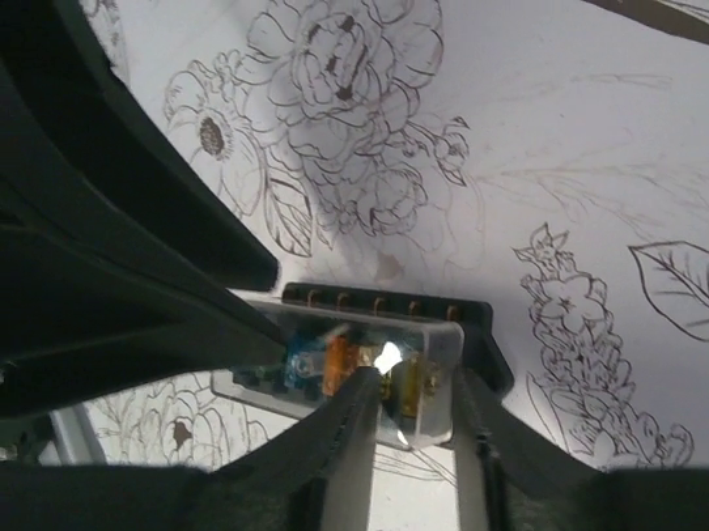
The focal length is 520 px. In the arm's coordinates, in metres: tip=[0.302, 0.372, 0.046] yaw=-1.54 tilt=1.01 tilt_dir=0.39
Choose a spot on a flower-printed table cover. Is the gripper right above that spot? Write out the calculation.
Flower-printed table cover: pixel (608, 170)
Going straight down, the gripper lands at: (412, 377)
Offset right in the image ≈ 0.051 m
Offset up in the image ≈ 0.063 m
Image right, in the arm's axes = (cos(yaw), sin(yaw)) = (cos(-1.54), sin(-1.54)) = (0.031, -1.000)
Image up, in the arm's axes = (-sin(yaw), cos(yaw)) = (1.000, 0.031)
Move = offset right · image right + offset up · image up = 0.051 · (0.031, -1.000) + 0.063 · (1.000, 0.031) = (0.065, -0.049) m
New position = tip + move = (0.302, 0.372) + (0.065, -0.049) = (0.367, 0.323) m
Distance to move = √(0.065² + (-0.049)²) = 0.081 m
Lined up (within 0.02 m)? 0.081 ≥ 0.02, so no
